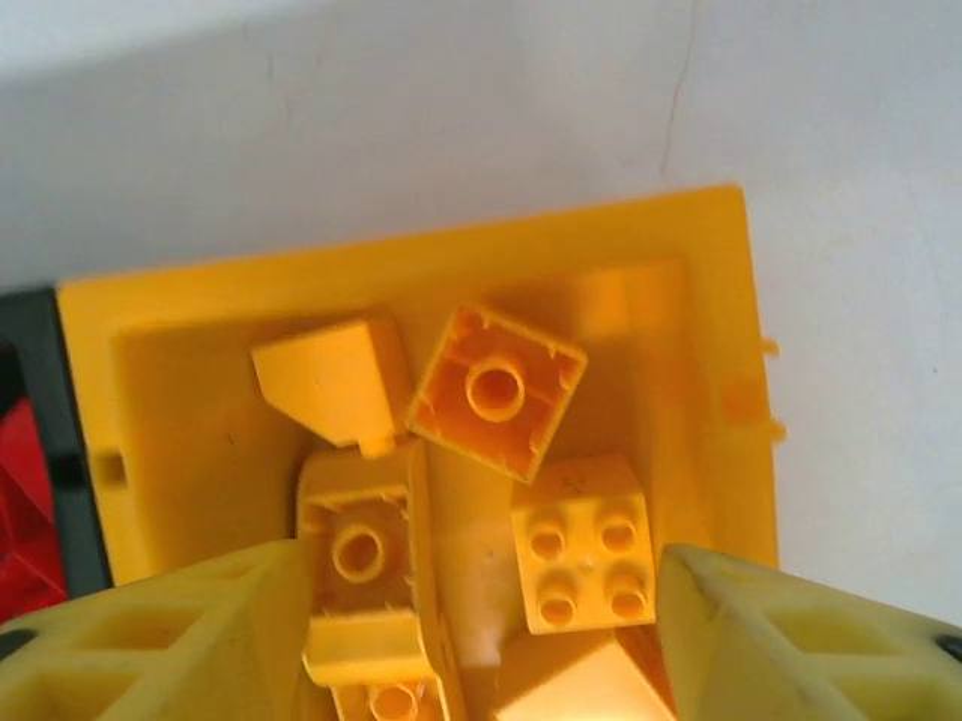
Q: Find the left/right offset of the yellow container at (707, 316) relative to the tips of the gripper. Report lengths in millimetres. No need to be exact. Return JSON. Use signs: + is right.
A: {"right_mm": 36}
Q: Gripper vs the yellow container at (707, 316) in the camera picture: move up or move down to point straight at it? Return JSON.
A: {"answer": "up"}
Q: In the approach direction, what's the distance between the fingertips and the yellow container at (707, 316)? Report lengths in millimetres. No need to be exact. Return JSON.
A: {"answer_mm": 21}
